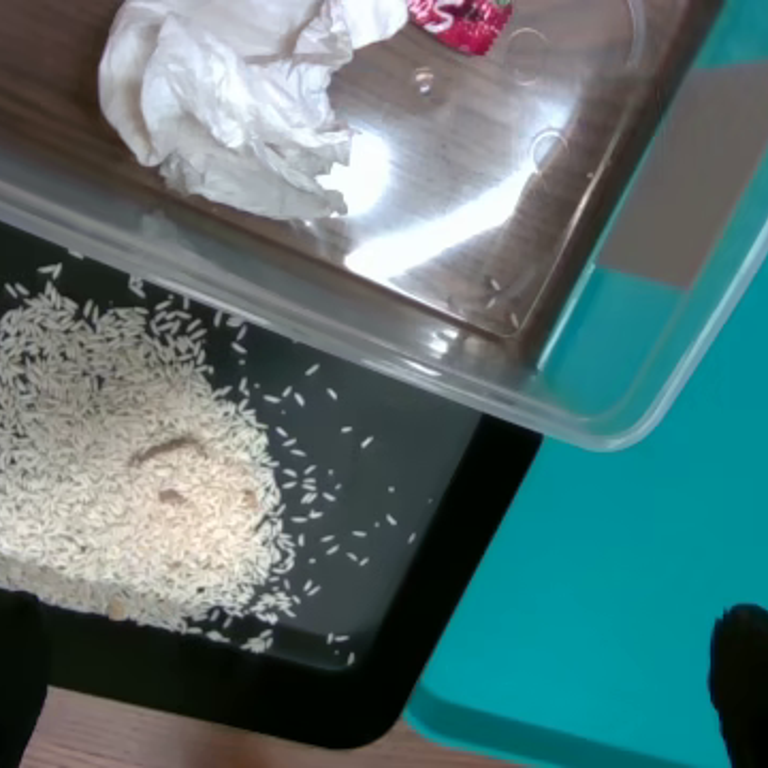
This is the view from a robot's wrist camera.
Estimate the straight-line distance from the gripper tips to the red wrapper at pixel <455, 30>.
about 0.234 m
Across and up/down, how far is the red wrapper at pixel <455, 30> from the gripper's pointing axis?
0.027 m to the right, 0.078 m up
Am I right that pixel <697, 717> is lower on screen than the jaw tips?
yes
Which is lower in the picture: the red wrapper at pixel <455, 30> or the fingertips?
the fingertips
